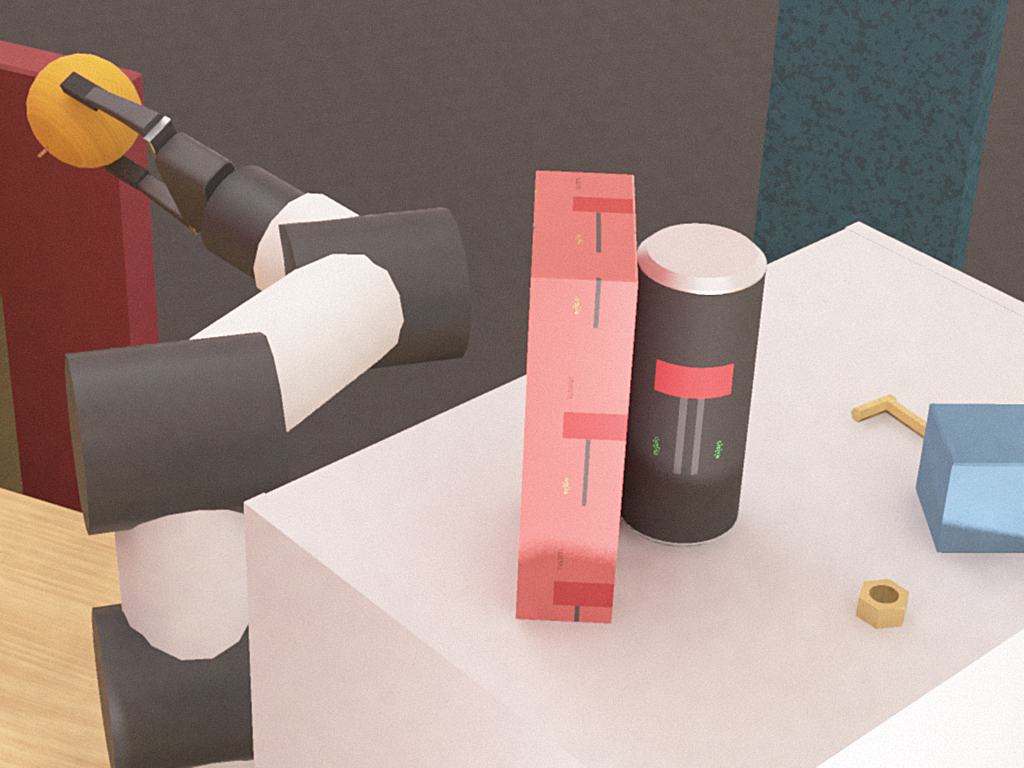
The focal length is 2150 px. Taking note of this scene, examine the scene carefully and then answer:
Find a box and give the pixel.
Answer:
(576,394)

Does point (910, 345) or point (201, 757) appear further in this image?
point (201, 757)

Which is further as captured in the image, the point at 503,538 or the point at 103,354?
the point at 103,354

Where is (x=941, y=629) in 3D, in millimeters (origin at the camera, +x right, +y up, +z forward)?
(177, -101, 886)

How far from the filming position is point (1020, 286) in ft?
10.801

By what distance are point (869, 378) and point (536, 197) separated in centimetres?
27.0

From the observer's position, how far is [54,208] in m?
2.375

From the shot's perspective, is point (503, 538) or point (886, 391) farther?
point (886, 391)

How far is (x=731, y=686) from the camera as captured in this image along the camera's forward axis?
85.2cm

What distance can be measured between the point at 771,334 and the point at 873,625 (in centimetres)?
23.1

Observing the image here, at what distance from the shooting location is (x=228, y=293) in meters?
3.191

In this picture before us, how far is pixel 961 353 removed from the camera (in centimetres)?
107.0

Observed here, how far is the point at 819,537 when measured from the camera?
3.073ft

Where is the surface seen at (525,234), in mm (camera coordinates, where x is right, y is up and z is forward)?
(21, 235, 3375)

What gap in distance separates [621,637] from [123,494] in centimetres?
38.7

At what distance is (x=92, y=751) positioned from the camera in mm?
1438

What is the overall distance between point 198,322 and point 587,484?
7.645ft

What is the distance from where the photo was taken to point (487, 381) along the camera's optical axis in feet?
9.887
